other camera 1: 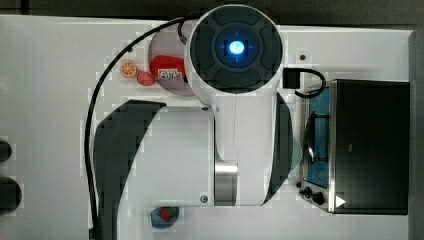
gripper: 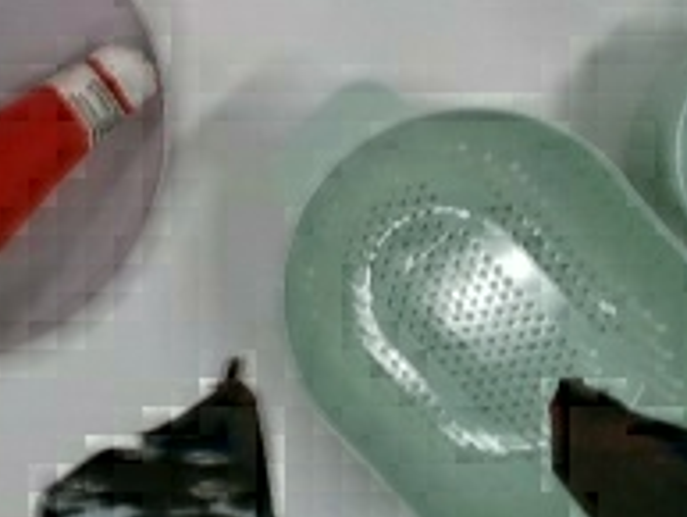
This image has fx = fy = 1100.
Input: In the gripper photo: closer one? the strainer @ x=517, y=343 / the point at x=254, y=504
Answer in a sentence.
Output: It looks like the point at x=254, y=504 is nearer.
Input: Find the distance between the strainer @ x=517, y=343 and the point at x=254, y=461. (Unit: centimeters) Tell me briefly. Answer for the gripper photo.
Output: Estimated: 44.7 cm.
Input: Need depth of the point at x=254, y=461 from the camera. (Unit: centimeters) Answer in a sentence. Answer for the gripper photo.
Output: The camera is 13.1 cm from the point at x=254, y=461.
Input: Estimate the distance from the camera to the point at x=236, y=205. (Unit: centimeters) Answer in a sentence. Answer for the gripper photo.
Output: The depth is 58.0 cm.
